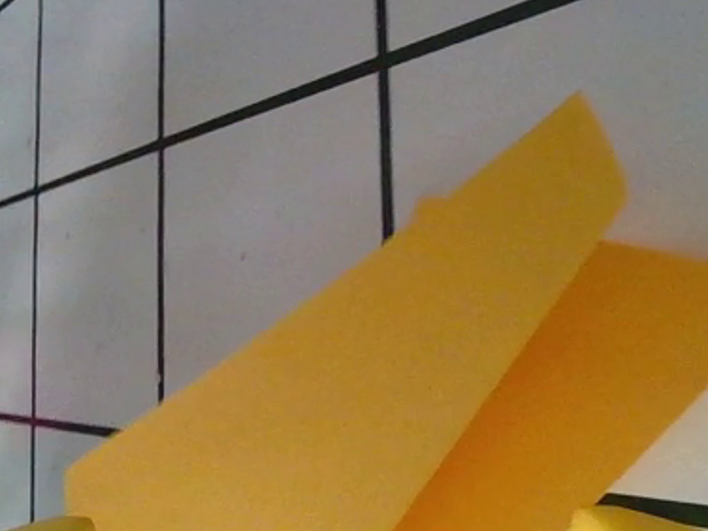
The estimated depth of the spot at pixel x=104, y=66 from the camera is 11 inches.
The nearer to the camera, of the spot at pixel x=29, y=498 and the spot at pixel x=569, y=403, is the spot at pixel x=569, y=403.
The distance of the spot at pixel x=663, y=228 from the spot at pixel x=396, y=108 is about 3 inches.
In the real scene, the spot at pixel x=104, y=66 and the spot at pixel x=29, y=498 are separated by 7 inches, point to point.
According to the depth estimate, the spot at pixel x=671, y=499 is 5 inches from the camera.
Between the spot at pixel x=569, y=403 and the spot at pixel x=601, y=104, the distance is 2 inches.
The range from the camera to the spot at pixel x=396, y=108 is 7 inches.
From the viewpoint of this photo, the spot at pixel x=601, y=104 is 6 inches away.
